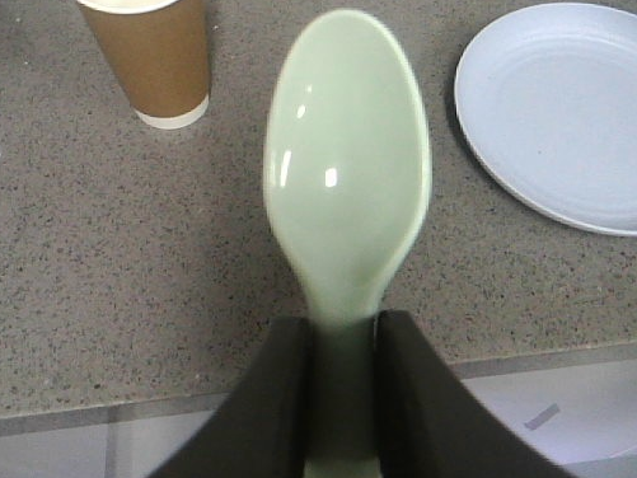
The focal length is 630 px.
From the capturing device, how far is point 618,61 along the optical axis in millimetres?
510

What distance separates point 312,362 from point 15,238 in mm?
387

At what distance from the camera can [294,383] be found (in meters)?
0.091

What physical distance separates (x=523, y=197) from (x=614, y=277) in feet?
0.275

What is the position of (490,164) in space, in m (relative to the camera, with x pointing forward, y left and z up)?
(0.437, -0.122, 0.053)

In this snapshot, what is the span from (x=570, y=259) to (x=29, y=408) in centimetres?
36.0

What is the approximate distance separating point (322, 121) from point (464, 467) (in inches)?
2.92

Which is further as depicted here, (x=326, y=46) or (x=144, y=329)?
(x=144, y=329)

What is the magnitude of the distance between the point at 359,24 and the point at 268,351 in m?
0.065

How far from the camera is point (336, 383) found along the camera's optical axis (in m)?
0.115

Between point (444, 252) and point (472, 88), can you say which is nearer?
point (444, 252)

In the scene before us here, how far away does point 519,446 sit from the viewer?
0.250 feet

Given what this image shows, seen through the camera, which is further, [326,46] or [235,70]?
[235,70]

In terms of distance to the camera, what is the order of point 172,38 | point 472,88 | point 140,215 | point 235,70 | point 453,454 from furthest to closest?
point 235,70 > point 472,88 > point 140,215 > point 172,38 > point 453,454

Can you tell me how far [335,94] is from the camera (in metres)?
0.124

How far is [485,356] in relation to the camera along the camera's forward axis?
402mm

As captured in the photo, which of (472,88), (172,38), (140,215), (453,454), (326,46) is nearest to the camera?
(453,454)

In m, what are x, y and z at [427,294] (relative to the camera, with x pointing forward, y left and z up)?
(0.420, -0.073, -0.037)

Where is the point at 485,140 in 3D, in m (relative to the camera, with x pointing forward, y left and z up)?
(0.462, -0.125, 0.074)

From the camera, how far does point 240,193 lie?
45.5cm

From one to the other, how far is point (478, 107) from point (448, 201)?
84 mm

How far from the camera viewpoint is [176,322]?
410 millimetres

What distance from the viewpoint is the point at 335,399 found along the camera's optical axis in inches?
4.51
